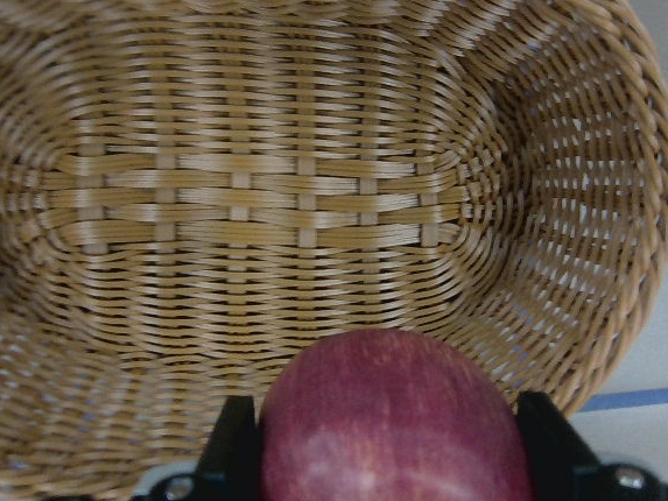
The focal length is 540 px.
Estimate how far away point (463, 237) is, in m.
0.286
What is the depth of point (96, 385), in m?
0.252
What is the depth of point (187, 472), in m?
0.113
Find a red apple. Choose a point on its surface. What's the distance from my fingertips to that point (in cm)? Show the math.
Where the fingertips would meet: pixel (383, 416), depth ≈ 16.0 cm
Red apple: pixel (377, 414), depth ≈ 12.8 cm
Ahead = object depth − fingertip depth = 12.8 − 16.0 = -3.2 cm
Right of the fingertips ≈ -0.4 cm
Down from the fingertips ≈ -1.2 cm
Total distance = √(ahead² + right² + down²) = √((-3.2)² + (-0.4)² + (-1.2)²) = 3.4 cm
